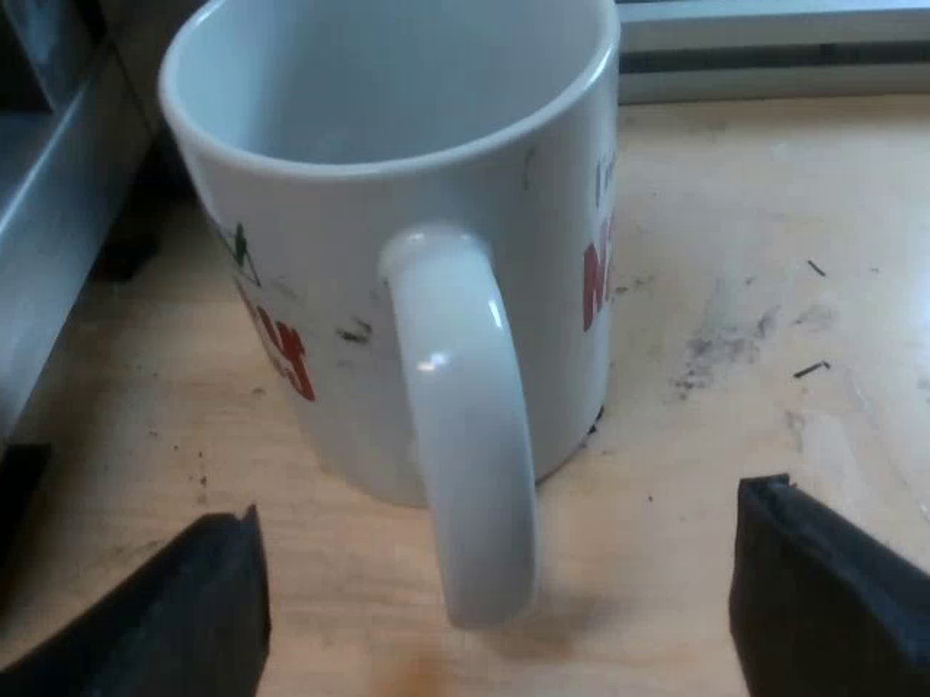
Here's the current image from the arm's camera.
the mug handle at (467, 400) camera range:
5 in
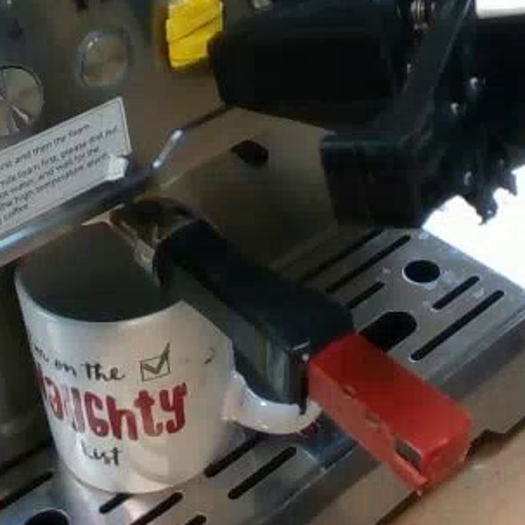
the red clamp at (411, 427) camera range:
11 in
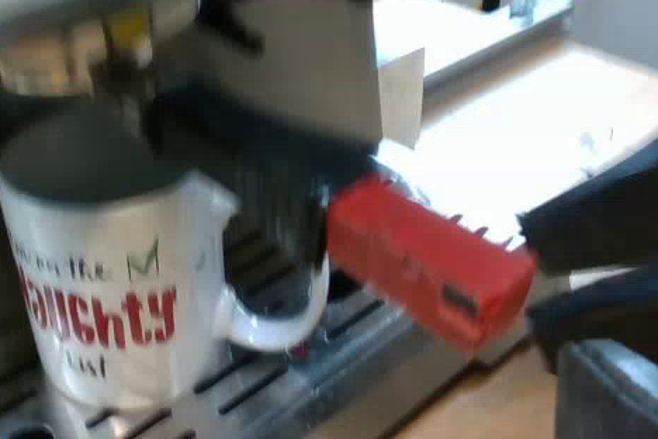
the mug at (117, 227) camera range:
11 in
